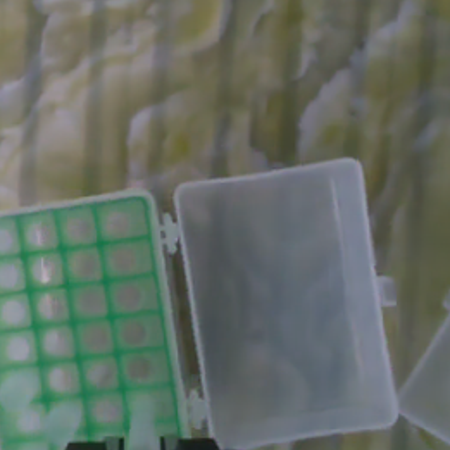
distance camera the lid at <275, 225>
Measure in millimetres. Roughly is fine.
481 mm.
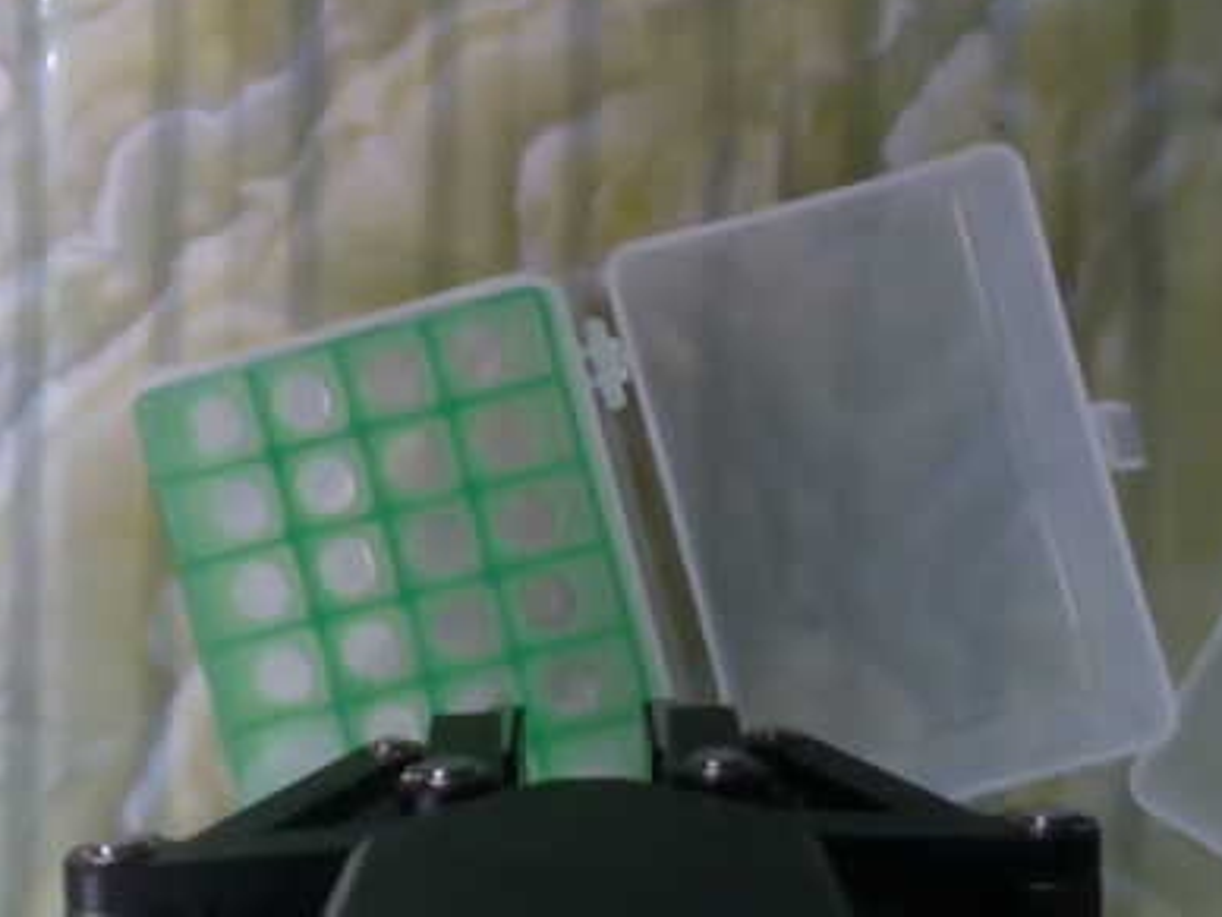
distance camera the lid at <870, 417>
Measure in millimetres. Roughly is fine.
406 mm.
